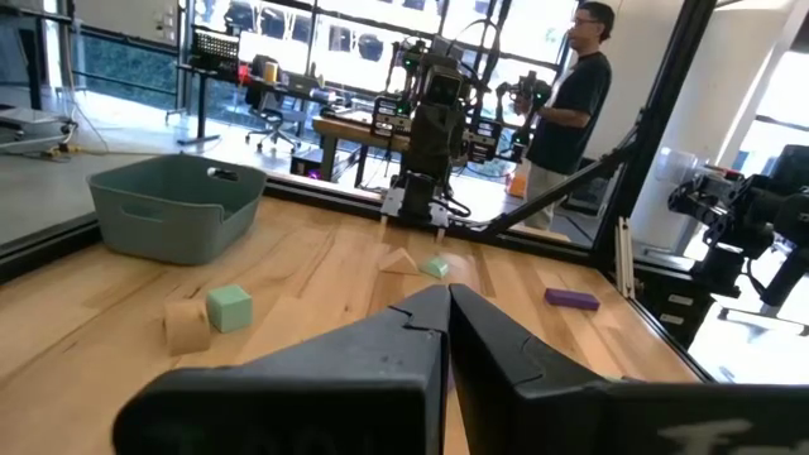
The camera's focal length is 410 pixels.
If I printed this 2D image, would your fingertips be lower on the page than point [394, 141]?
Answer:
Yes.
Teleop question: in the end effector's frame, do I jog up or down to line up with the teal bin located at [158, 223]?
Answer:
It's down.
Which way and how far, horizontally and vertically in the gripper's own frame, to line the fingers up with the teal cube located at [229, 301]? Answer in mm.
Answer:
It's 173 mm left and 130 mm down.
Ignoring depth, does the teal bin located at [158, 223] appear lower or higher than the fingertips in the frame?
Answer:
In the frame, the teal bin located at [158, 223] appears higher than the fingertips.
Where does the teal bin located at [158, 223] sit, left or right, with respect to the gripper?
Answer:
Left, judging by the image.
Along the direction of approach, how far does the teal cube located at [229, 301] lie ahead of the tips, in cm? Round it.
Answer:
I'd say 23 cm.
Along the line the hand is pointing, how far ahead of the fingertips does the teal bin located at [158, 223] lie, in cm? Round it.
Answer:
Looks like 31 cm.
